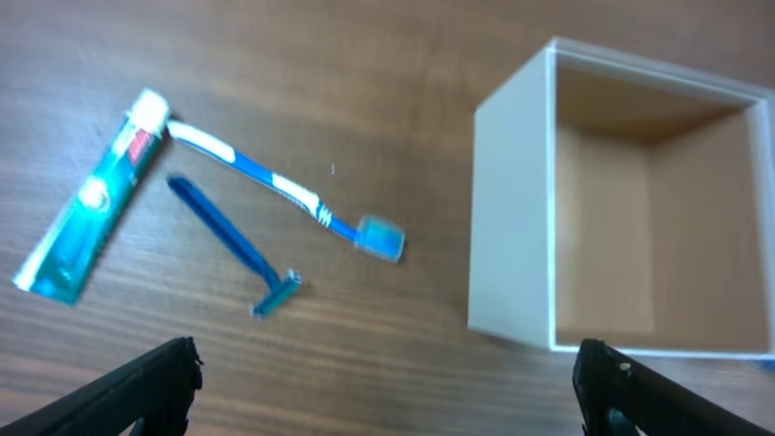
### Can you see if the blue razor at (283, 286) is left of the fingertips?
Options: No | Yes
Yes

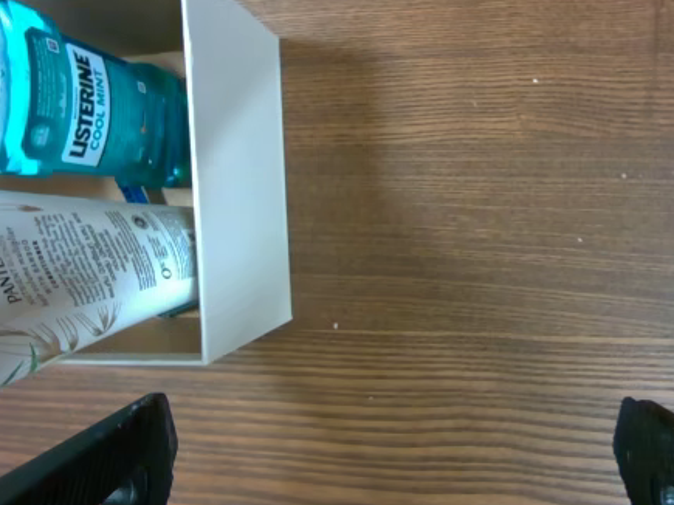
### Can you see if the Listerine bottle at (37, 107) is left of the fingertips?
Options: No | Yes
Yes

